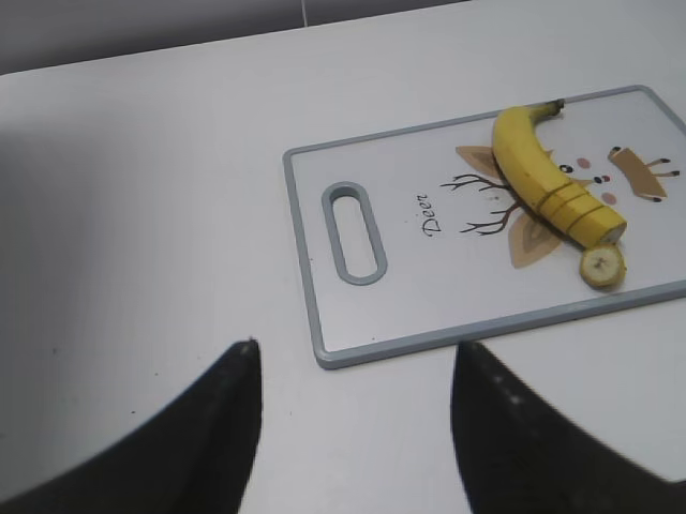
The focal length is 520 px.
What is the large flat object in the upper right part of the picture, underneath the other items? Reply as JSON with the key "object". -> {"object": "cutting board"}
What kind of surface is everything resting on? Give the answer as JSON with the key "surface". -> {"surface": "plain white tabletop"}
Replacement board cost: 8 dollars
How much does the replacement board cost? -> 8 dollars
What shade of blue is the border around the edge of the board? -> It isn't blue; the border is grey.
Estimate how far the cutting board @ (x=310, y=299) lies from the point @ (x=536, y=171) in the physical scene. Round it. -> Around 20 cm, point to point.
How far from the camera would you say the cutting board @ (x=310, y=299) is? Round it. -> It's 39 cm away.
